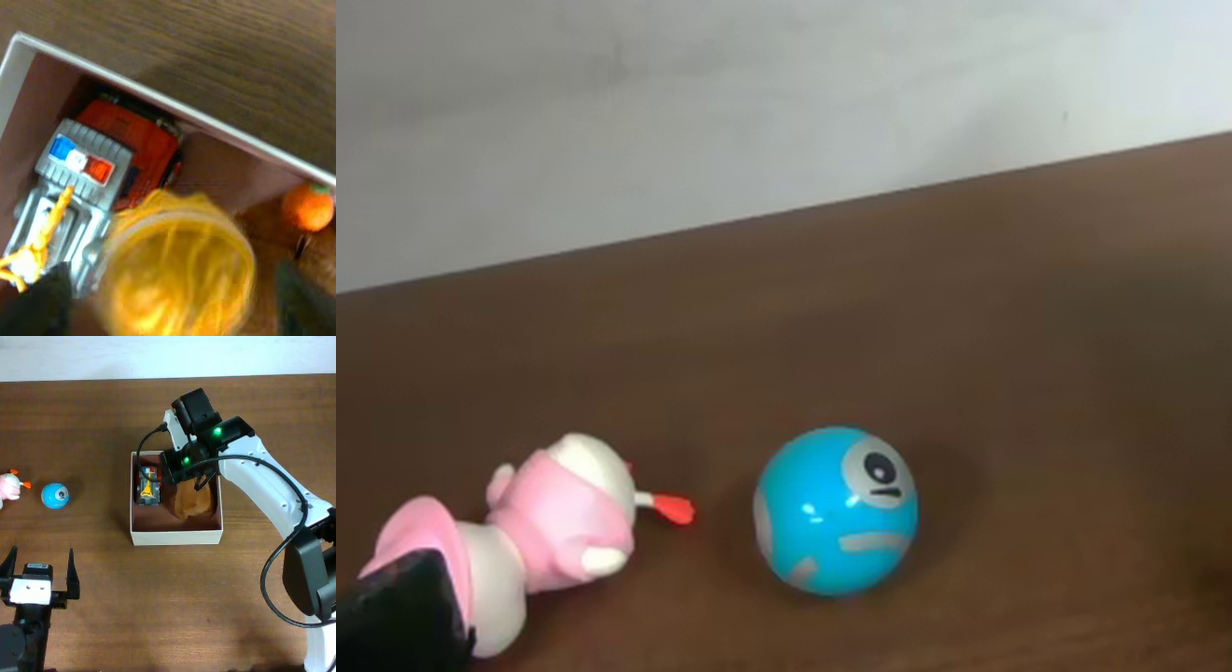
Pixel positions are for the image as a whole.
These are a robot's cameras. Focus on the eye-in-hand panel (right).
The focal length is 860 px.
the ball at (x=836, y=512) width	6 centimeters
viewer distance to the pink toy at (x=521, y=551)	32 centimeters
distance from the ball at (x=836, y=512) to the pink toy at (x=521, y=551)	13 centimeters
